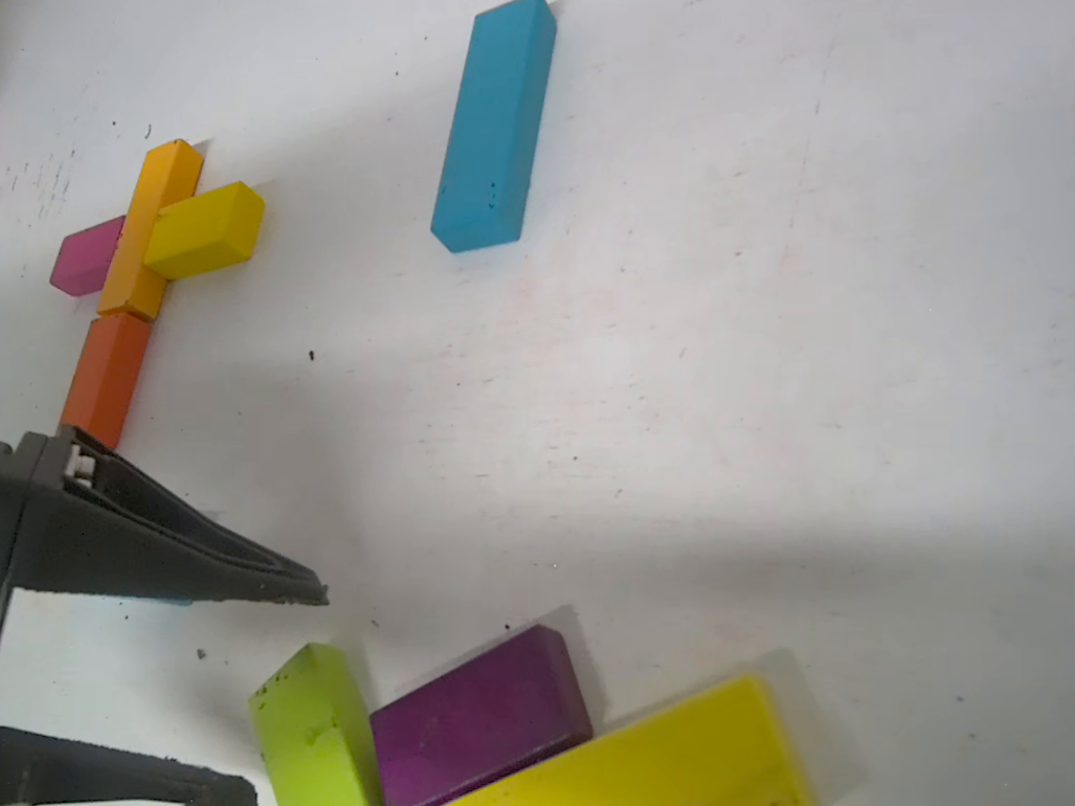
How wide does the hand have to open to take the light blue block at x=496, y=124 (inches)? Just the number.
1.2
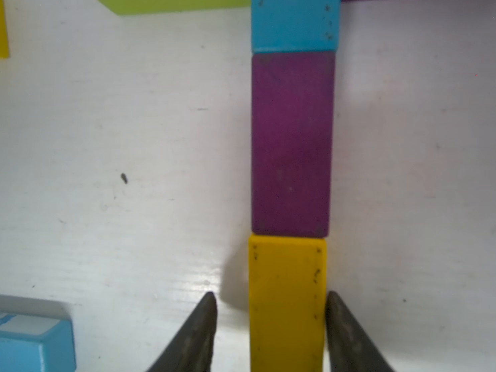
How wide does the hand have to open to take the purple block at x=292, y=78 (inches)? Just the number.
1.1
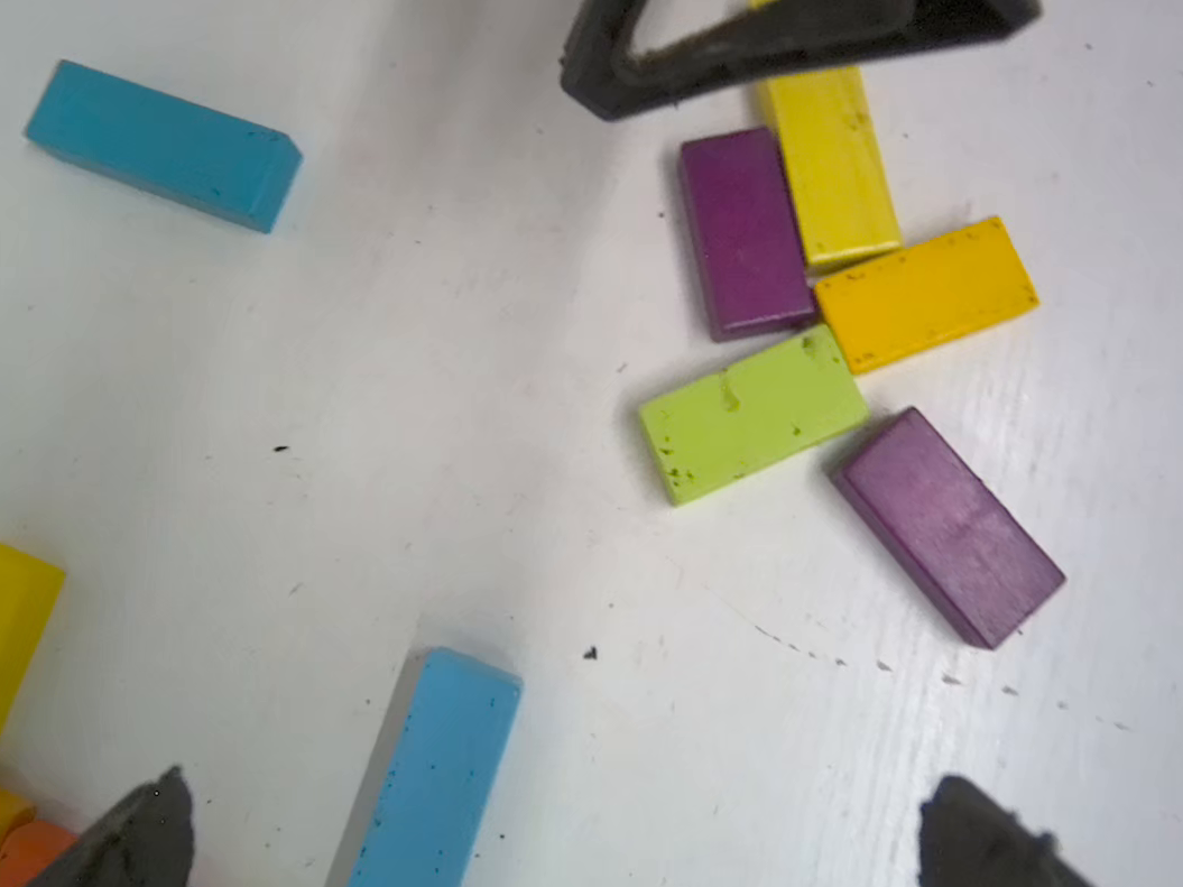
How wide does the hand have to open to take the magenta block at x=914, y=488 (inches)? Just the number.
1.2
